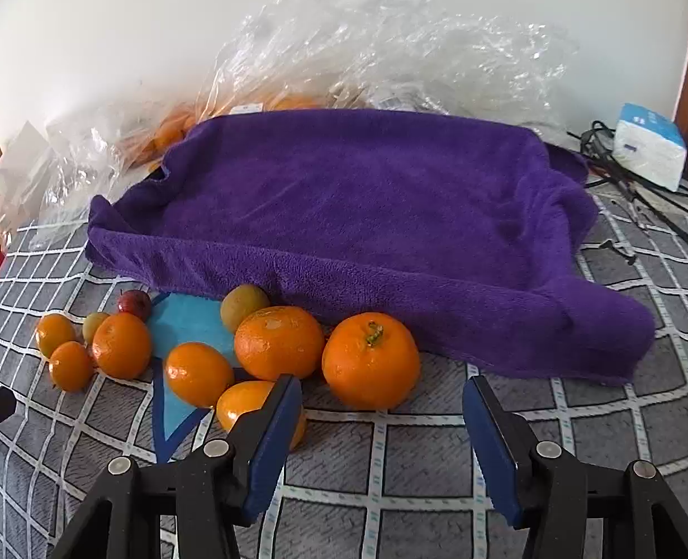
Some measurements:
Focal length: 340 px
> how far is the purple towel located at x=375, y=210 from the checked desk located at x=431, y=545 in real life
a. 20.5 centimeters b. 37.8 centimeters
a
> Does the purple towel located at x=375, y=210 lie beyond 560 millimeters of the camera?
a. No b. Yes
a
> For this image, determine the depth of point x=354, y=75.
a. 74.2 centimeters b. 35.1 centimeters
b
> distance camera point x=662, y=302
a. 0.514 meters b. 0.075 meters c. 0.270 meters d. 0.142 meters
d
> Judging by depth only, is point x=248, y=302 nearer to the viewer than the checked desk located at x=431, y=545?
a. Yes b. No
b
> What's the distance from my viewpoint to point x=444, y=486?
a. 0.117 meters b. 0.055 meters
a
